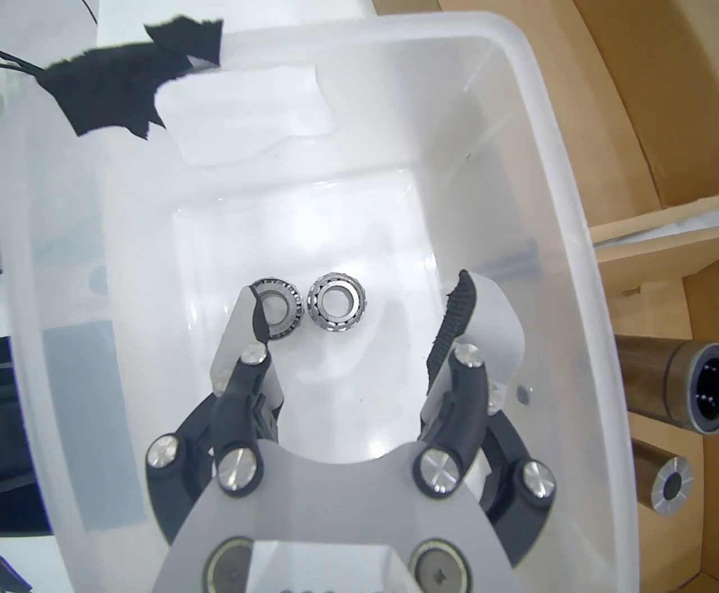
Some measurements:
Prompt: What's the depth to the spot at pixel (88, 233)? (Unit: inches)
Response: 5.6in

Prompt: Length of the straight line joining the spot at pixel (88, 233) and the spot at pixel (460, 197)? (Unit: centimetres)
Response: 20.9cm

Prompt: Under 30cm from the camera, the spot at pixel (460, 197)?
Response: yes

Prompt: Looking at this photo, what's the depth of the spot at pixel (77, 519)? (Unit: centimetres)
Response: 14.3cm

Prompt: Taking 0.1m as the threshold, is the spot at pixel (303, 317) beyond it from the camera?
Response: yes

